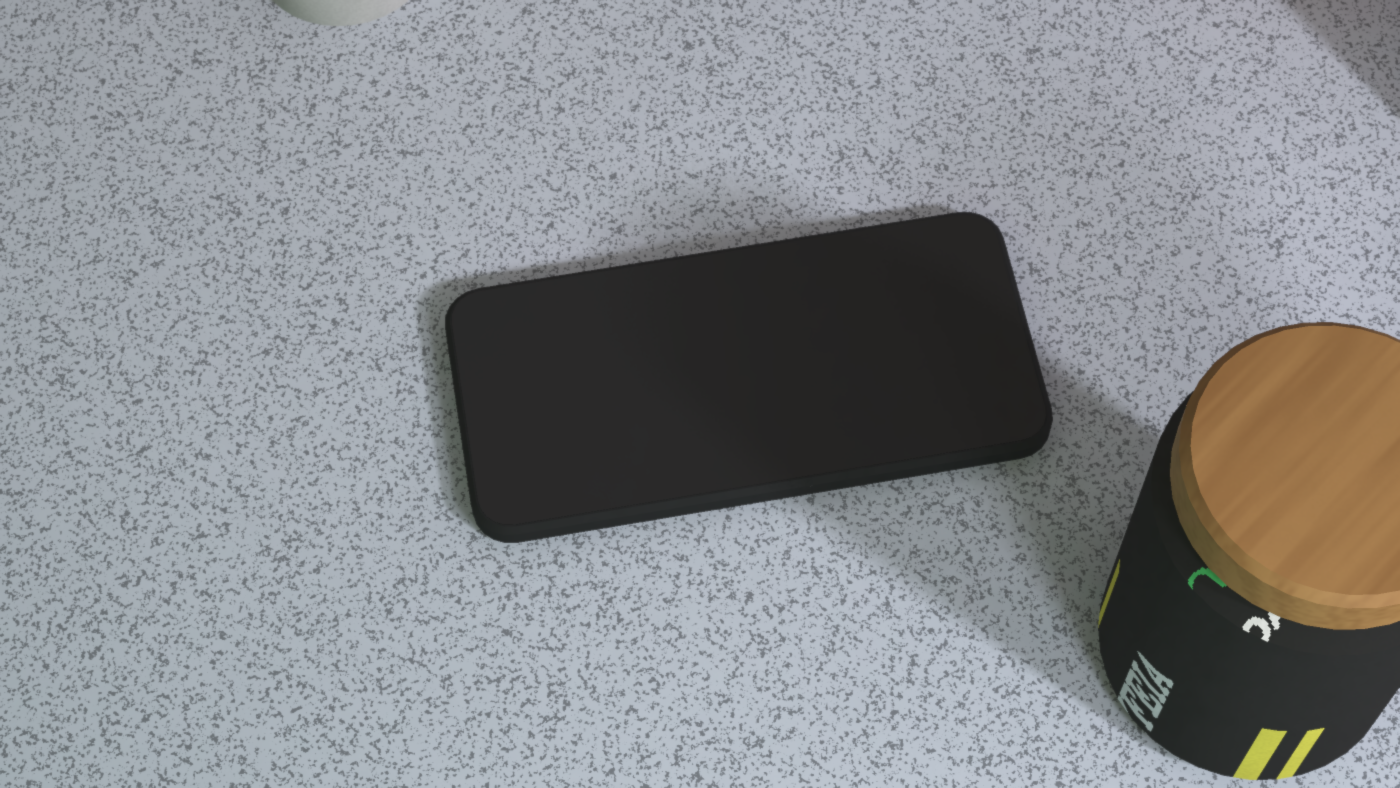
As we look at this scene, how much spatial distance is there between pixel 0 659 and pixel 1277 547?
0.304 m

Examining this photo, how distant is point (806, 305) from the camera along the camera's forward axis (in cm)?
59.7

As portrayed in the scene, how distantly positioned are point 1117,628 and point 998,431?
68 mm

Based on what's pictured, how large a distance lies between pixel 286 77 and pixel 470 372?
11.3 centimetres

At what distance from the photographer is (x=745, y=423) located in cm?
58.2

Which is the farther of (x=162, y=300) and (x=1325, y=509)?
(x=162, y=300)

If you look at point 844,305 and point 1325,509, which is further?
point 844,305

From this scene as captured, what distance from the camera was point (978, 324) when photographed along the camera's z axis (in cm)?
59.4

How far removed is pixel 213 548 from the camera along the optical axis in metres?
0.576

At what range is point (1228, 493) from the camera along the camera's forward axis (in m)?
0.465

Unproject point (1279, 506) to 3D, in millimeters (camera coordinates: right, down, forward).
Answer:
(116, 22, 463)

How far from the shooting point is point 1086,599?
567 mm

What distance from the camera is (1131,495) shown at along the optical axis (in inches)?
22.85

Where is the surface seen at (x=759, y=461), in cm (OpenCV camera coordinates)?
(1.5, 1.7, 57.7)

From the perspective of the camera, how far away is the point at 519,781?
1.796ft

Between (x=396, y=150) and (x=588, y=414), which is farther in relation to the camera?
(x=396, y=150)

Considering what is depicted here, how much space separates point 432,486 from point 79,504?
0.291ft
